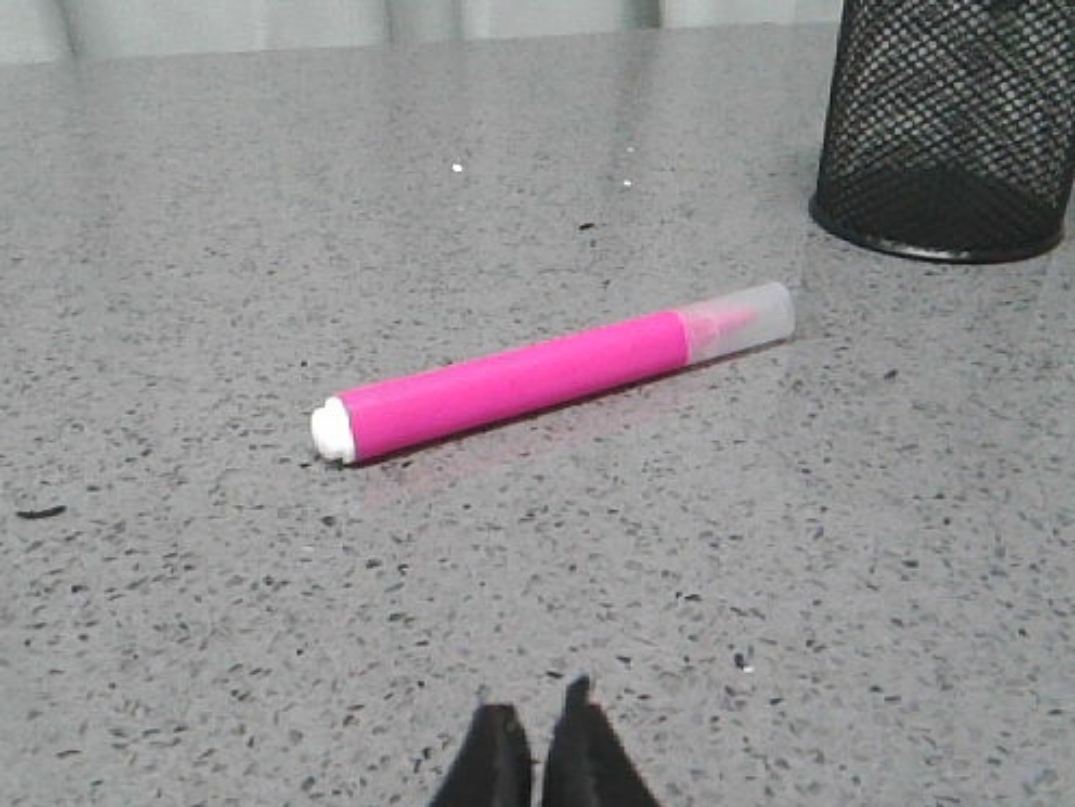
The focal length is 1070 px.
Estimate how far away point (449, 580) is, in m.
0.208
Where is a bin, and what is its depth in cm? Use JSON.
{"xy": [963, 120], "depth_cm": 31.8}
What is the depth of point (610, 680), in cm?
18.5
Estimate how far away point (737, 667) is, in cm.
18.8
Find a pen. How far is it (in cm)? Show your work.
Location: (553, 372)
Edge pixels: (545, 342), (561, 407)
Apparent size = √((561 − 545)² + (407 − 342)²) = 67 px
Physical size ≈ 1.6 cm
Depth = focal length × physical size / apparent size = 1070 × 1.6 / 67 = 25.6 cm
